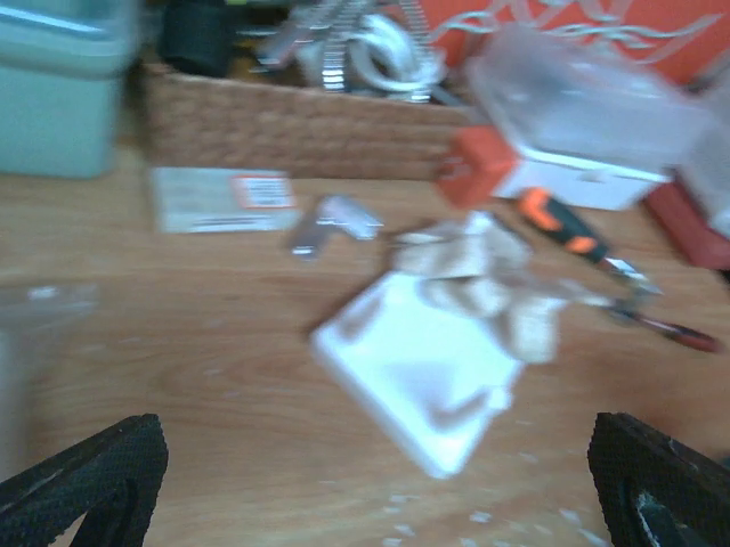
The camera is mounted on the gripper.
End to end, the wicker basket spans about 25 cm.
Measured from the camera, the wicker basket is 30 cm away.
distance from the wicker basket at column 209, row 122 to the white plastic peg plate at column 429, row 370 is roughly 23 cm
